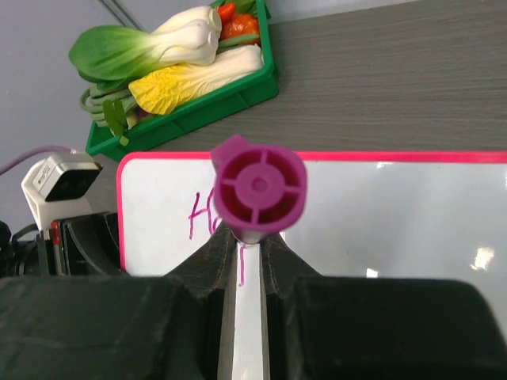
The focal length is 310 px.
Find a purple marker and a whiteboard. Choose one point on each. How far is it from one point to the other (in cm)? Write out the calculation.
Purple marker: pixel (261, 178), depth ≈ 5.4 cm
Whiteboard: pixel (402, 214), depth ≈ 16.3 cm
Offset in the image plane ≈ 7.8 cm
Depth offset = 16.3 − 5.4 = 10.9 cm
Distance = √(offset in the image plane² + depth offset²) = √(7.8² + 10.9²) = 13.4 cm
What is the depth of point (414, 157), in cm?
15.9
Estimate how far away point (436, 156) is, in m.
0.154
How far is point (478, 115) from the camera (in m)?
0.327
